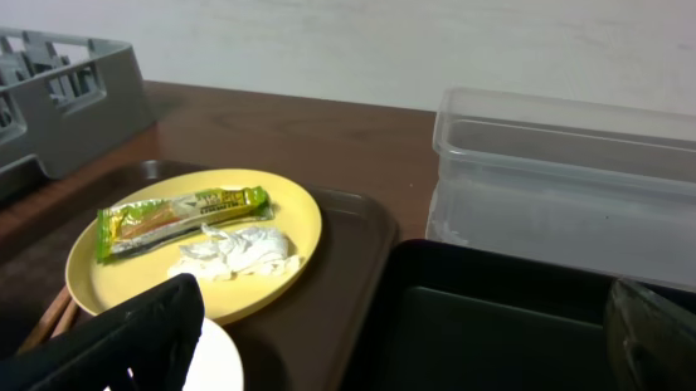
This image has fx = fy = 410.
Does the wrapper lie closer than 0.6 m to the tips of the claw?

yes

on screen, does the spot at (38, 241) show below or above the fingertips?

above

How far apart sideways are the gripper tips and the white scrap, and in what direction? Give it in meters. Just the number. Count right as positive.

-0.125

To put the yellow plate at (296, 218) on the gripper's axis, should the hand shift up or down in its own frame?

down

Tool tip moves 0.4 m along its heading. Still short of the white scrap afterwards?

no

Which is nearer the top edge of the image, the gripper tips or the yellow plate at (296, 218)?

the yellow plate at (296, 218)

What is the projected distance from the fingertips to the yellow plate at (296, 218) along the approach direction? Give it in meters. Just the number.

0.245

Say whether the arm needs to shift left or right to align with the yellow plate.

left

